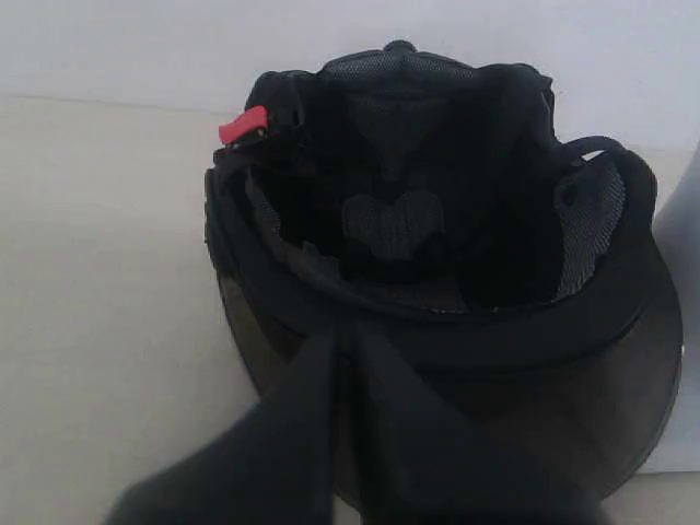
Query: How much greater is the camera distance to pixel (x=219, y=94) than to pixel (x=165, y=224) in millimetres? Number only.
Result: 190
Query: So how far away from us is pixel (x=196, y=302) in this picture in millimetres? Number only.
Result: 372
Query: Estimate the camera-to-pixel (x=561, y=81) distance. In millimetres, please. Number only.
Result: 669
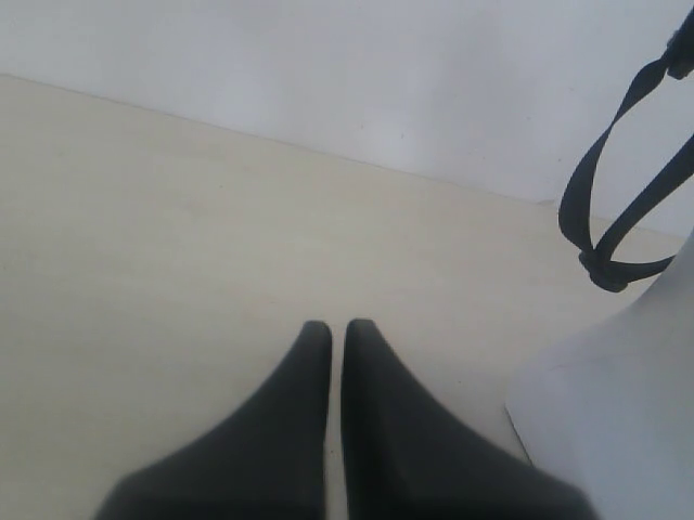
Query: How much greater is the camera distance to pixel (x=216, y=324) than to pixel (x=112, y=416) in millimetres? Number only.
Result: 78
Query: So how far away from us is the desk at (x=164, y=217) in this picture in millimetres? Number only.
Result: 465
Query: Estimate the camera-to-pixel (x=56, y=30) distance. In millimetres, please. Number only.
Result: 587
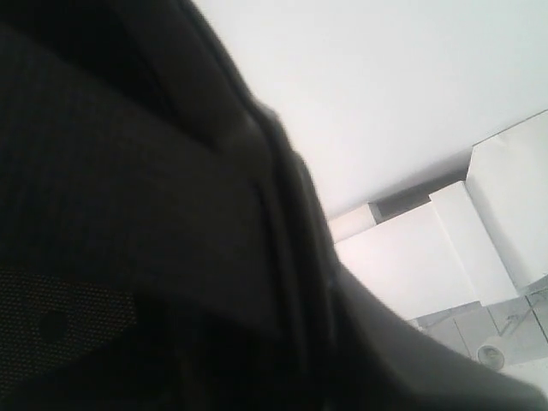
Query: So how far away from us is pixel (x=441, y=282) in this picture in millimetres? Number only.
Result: 1740
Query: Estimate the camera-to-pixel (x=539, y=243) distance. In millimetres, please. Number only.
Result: 1571
